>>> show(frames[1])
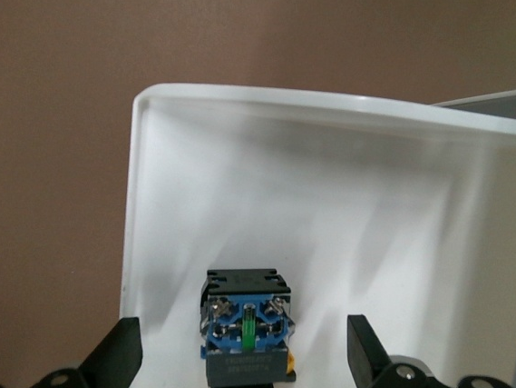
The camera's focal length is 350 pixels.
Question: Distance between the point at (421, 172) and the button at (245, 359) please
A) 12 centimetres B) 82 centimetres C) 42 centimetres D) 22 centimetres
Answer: A

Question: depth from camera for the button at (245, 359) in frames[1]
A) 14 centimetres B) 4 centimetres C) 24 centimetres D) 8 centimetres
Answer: A

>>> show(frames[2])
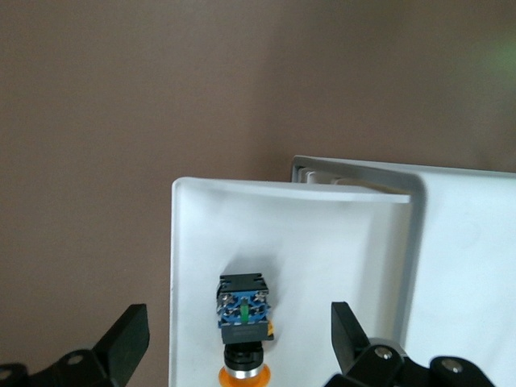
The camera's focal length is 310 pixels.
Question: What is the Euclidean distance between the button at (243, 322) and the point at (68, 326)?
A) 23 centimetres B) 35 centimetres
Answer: B

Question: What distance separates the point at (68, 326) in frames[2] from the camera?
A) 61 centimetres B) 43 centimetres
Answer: B

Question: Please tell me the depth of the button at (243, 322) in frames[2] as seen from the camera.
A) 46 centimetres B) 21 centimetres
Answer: B

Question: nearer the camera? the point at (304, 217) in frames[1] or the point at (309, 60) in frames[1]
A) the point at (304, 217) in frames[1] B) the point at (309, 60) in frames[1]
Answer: A

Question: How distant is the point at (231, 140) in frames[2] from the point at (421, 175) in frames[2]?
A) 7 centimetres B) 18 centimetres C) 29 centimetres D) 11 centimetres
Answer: C

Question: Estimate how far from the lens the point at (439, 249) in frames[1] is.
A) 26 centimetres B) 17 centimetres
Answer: B

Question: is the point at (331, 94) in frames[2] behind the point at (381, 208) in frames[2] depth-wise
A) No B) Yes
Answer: B

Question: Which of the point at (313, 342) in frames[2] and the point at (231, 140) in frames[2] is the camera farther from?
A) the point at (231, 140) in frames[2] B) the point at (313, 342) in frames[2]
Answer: A

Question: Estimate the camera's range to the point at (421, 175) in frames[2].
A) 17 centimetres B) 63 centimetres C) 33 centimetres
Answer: A

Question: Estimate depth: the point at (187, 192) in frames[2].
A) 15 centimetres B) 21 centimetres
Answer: B

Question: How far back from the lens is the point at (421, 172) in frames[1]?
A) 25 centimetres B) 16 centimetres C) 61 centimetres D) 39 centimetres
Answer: B

